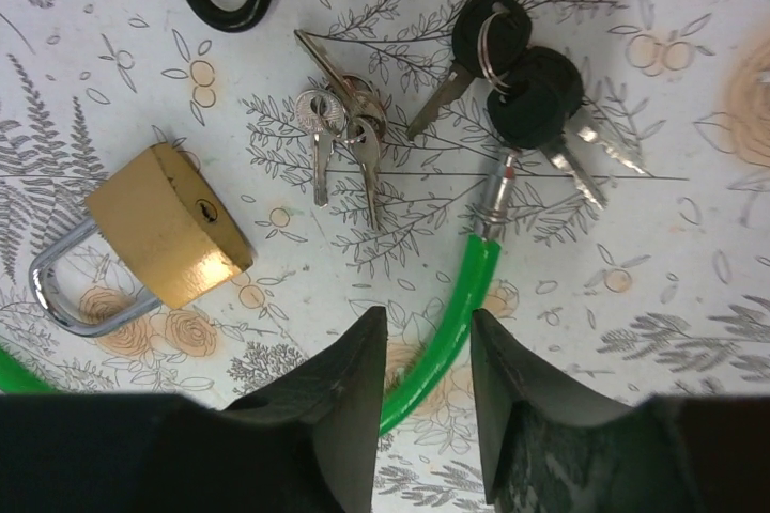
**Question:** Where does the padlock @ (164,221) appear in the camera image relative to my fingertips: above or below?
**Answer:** above

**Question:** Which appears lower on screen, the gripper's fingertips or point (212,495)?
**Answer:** point (212,495)

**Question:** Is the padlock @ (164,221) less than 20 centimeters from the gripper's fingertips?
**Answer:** yep

